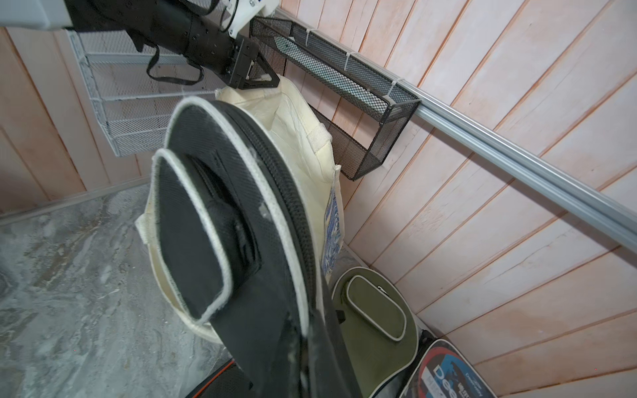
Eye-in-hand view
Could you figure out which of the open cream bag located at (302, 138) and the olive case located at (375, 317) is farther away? the olive case
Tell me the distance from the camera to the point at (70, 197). 50.0 cm
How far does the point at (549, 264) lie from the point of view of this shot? 35.9 cm
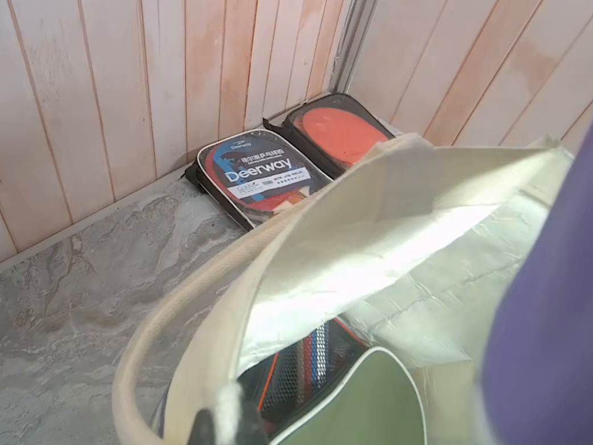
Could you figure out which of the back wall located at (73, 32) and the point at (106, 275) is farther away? the point at (106, 275)
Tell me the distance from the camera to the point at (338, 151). 63.4 cm
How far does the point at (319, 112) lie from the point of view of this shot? 69.1 cm
